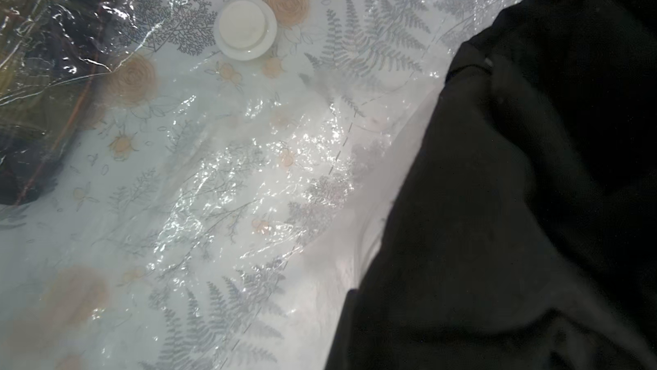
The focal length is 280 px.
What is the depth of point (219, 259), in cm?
24.3
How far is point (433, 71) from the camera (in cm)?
27.3
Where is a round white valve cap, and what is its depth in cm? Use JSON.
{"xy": [246, 28], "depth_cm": 24.7}
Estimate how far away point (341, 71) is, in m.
0.260
